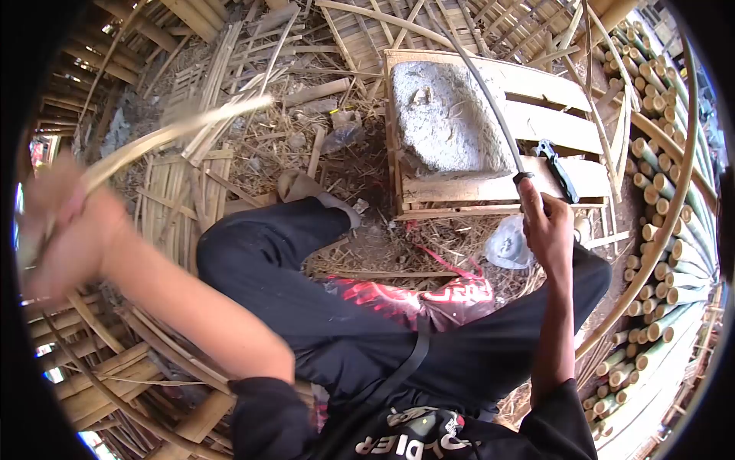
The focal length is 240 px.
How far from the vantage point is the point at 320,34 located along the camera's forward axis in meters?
0.723

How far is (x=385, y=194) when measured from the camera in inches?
29.01

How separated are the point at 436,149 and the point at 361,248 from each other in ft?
1.617

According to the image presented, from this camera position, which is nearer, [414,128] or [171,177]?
[414,128]

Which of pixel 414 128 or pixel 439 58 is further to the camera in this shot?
pixel 439 58

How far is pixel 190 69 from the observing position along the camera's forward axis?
0.698 metres

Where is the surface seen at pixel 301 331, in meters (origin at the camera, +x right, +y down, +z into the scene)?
(-0.105, 0.150, 0.297)

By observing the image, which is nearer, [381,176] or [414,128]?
[414,128]

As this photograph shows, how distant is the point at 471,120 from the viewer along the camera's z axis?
31.0 cm

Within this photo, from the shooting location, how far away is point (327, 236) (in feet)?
1.730

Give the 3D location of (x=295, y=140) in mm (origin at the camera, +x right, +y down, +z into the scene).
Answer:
(-276, -292, 732)

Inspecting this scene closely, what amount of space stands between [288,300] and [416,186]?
0.273m

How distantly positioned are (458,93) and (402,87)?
8.9 centimetres

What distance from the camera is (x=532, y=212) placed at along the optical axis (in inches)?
10.11

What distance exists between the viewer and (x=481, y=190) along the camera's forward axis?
15.70 inches

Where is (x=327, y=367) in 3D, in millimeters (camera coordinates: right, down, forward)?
(-75, 217, 308)

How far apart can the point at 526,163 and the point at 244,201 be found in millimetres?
803

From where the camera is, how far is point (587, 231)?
66.1 centimetres

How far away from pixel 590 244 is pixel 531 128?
75.4 centimetres

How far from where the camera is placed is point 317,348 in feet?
1.011

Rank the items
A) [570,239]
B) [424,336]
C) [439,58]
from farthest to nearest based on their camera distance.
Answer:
1. [439,58]
2. [424,336]
3. [570,239]

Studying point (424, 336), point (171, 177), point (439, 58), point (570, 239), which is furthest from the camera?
point (171, 177)

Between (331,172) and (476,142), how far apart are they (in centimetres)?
53.5
